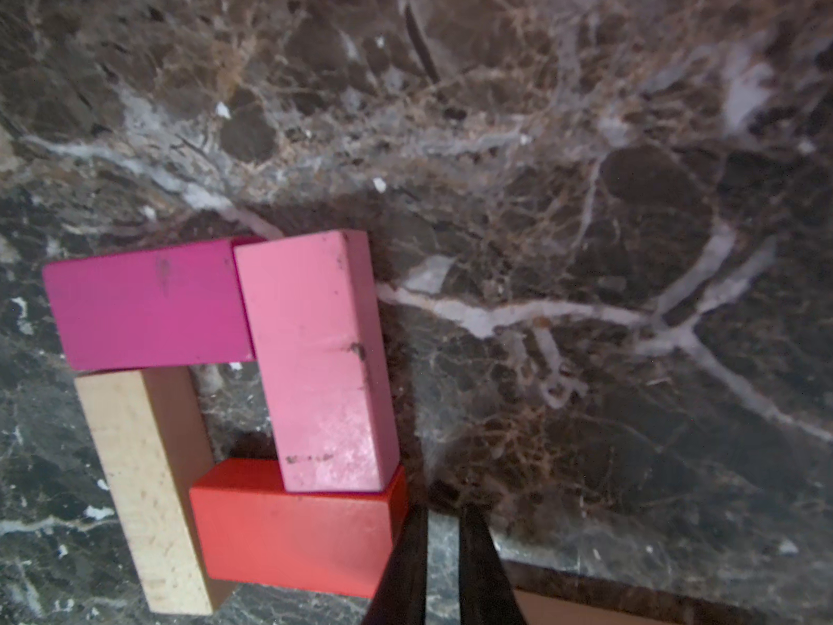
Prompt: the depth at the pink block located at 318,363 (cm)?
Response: 8.5 cm.

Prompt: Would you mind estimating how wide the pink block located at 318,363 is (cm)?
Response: 3.1 cm.

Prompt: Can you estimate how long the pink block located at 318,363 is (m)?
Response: 0.060 m.

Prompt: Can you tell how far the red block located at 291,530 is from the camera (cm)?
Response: 9.5 cm.

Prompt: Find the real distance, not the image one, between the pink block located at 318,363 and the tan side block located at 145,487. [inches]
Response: 2.8 in.

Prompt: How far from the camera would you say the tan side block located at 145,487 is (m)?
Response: 0.104 m.

